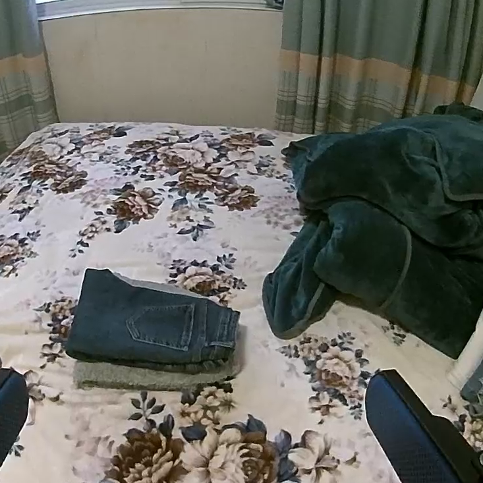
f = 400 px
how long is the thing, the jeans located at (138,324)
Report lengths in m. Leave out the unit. 0.30
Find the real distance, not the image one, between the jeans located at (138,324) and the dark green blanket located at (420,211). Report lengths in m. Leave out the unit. 0.62
